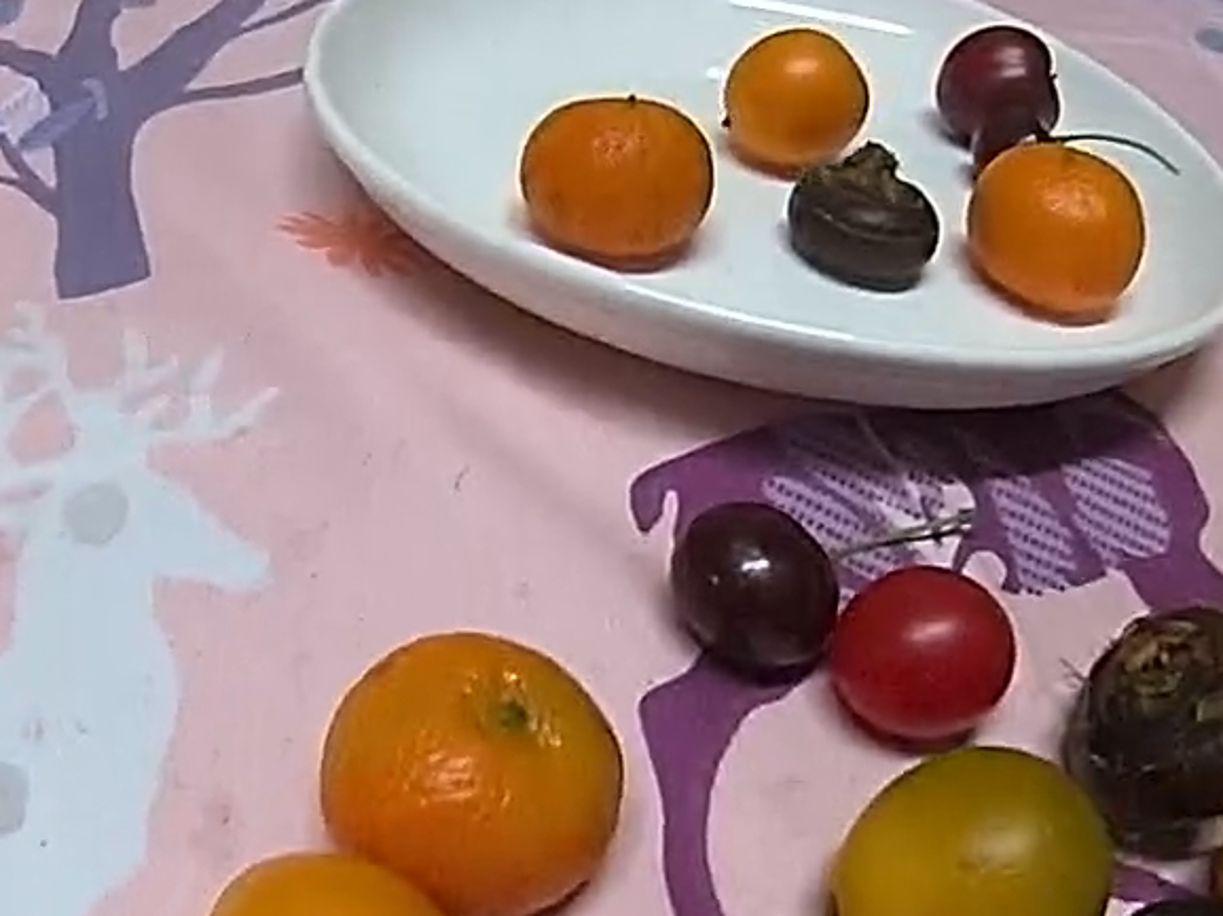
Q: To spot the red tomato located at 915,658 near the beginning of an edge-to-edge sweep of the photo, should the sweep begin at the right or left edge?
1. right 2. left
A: 1
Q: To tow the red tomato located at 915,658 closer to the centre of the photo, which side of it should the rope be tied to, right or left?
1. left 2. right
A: 1
